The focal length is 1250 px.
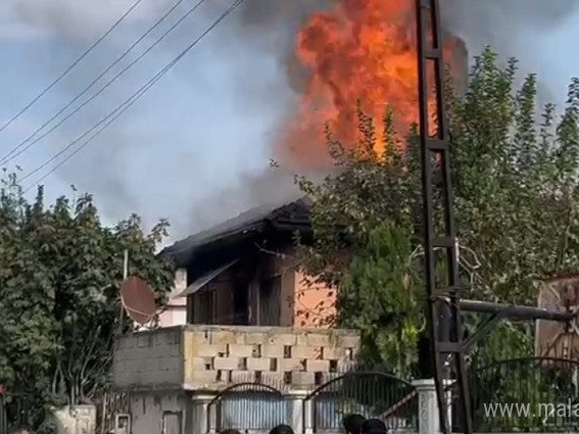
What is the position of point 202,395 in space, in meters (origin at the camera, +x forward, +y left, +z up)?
(19.96, 1.38, -2.84)

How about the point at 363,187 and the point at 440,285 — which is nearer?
the point at 440,285

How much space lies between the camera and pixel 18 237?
29.8 m

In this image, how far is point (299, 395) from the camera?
18.3 metres

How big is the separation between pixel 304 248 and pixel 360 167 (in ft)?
7.20

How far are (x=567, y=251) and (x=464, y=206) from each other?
1.94 metres

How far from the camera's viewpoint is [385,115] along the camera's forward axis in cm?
2399

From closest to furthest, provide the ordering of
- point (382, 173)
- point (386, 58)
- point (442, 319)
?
point (442, 319), point (382, 173), point (386, 58)

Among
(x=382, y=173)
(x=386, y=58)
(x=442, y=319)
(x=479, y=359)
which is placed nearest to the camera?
(x=442, y=319)

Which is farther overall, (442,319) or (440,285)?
(440,285)

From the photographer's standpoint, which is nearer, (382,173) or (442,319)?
(442,319)

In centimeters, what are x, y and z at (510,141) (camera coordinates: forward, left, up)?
(2245, -396, 136)

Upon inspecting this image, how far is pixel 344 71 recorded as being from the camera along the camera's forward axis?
93.2ft

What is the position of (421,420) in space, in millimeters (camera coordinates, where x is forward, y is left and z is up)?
(15791, -1660, -2561)

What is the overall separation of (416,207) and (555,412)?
869 centimetres

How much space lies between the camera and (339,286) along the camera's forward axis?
73.1ft

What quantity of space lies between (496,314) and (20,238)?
18.1 meters

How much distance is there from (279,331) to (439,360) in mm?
8883

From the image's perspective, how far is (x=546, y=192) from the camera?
858 inches

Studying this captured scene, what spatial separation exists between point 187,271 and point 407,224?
1170cm

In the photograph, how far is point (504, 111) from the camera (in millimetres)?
22228

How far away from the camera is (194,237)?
106 ft

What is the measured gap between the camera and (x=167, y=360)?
20.8 meters
